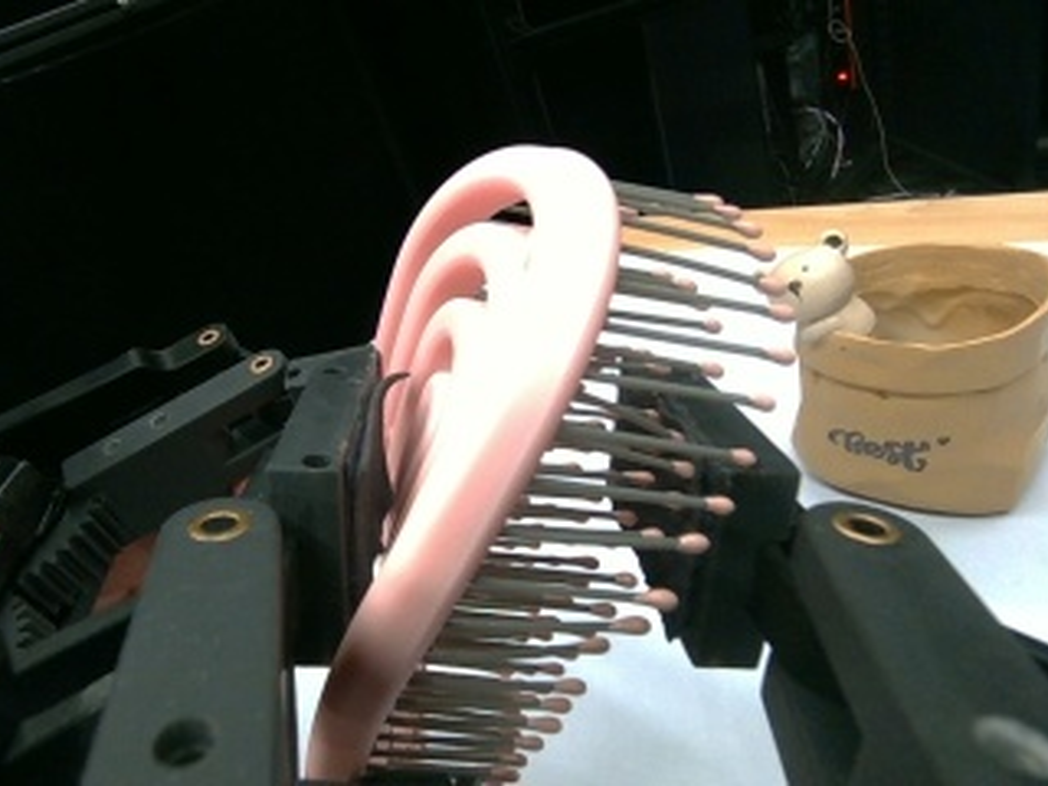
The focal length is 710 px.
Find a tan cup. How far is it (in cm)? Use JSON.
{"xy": [925, 414], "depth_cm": 23.1}
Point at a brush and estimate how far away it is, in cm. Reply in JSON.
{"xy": [545, 319], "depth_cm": 6.5}
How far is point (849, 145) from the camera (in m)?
1.740
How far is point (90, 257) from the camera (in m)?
1.071
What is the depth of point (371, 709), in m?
0.072
